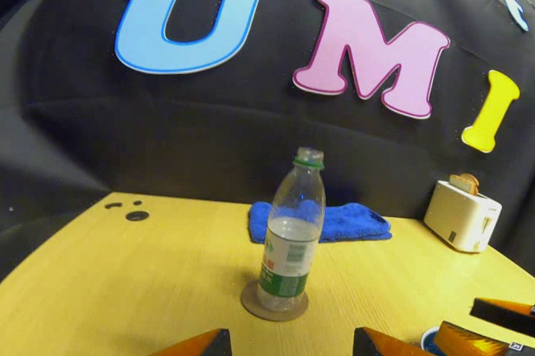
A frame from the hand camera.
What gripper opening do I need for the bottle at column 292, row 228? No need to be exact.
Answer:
6 centimeters
